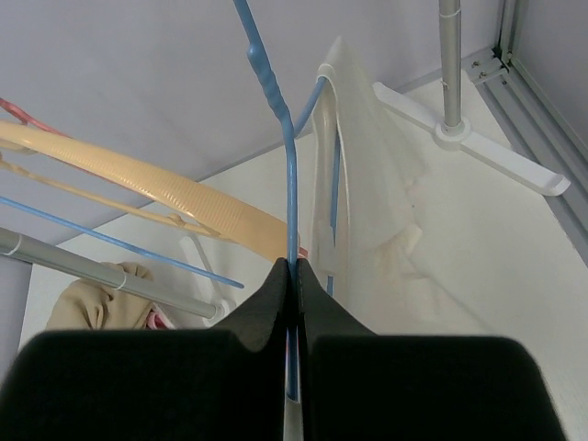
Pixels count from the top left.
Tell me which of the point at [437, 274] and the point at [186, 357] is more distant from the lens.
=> The point at [437, 274].
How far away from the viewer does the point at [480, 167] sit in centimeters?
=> 57.2 cm.
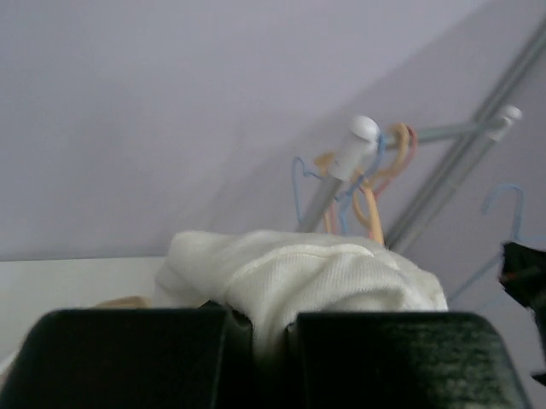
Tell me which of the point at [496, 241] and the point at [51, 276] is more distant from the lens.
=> The point at [496, 241].
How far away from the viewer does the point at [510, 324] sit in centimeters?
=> 77.5 cm.
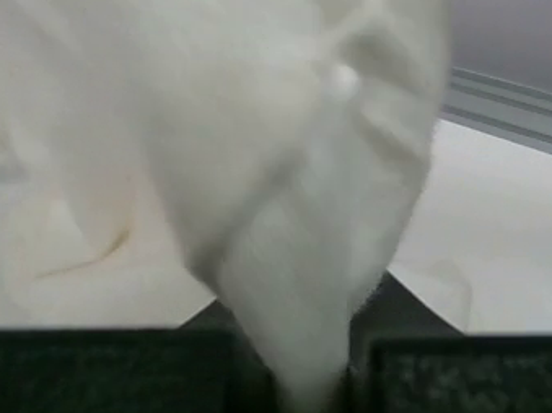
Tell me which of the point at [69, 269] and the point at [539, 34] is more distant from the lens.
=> The point at [539, 34].
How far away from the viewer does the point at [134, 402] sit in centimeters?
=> 3.4 cm.
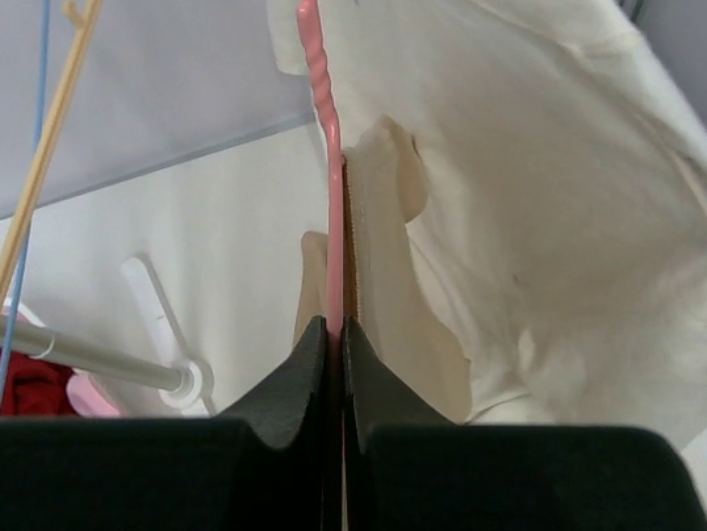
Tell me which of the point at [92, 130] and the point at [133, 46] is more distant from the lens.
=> The point at [92, 130].
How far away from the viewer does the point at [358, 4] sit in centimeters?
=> 38.6 cm.
